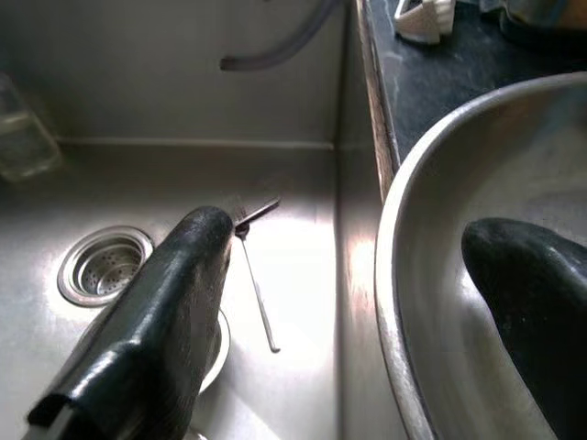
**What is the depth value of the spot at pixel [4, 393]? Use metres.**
0.331 metres

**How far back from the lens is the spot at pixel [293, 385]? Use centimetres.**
32.0 centimetres

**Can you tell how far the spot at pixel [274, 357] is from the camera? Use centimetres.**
33.5 centimetres

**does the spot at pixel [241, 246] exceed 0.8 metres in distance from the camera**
no

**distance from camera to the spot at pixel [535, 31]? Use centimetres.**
21.6 centimetres

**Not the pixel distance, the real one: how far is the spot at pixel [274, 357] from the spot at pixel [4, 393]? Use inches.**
9.6 inches

